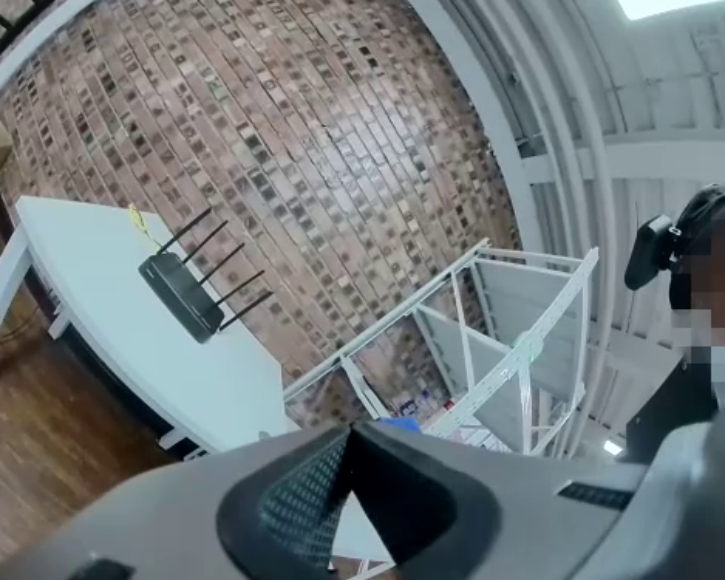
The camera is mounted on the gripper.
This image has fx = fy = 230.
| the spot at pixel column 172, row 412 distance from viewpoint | 31cm |
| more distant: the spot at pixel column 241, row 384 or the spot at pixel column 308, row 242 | The spot at pixel column 308, row 242 |
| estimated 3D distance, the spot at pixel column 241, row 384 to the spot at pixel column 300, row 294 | 47cm |
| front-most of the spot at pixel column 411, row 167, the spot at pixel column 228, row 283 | The spot at pixel column 228, row 283 |
